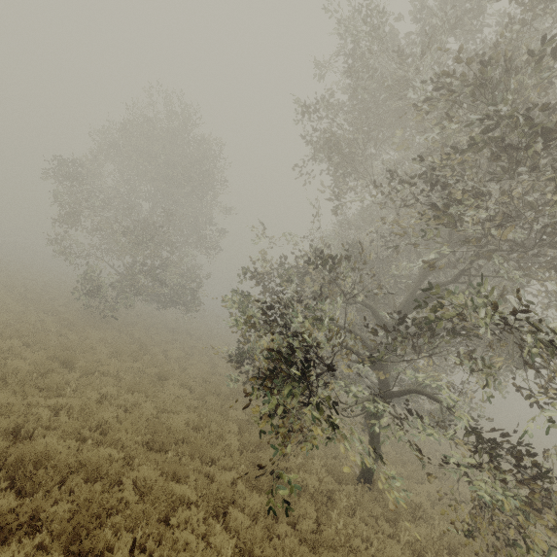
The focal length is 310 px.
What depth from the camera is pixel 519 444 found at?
266 inches

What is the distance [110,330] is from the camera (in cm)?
1872

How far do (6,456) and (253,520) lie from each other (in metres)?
5.27

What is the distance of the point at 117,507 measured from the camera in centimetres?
583

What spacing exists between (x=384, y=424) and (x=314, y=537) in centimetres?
1203

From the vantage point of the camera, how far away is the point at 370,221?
52.3 feet

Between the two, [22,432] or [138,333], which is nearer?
[22,432]

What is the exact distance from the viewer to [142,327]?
2223 centimetres

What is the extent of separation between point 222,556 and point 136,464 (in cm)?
292

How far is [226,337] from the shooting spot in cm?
3020

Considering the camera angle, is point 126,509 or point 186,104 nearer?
point 126,509

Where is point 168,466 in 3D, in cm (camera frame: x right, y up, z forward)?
(-256, -434, 718)

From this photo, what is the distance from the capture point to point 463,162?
5.93 meters

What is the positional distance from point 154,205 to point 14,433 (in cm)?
2065

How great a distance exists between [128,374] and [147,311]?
1929 cm

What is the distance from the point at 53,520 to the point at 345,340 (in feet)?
20.1

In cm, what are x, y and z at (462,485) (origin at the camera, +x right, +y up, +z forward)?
(745, -842, 1313)

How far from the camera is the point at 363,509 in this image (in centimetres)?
888

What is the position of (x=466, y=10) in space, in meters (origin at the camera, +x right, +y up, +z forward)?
(4.94, 7.10, 8.32)

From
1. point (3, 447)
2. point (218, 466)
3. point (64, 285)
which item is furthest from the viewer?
point (64, 285)

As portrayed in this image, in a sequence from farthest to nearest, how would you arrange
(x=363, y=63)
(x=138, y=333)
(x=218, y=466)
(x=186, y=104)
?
(x=186, y=104), (x=138, y=333), (x=363, y=63), (x=218, y=466)

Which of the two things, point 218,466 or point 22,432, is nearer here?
point 22,432

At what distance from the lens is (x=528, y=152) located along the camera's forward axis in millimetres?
4805
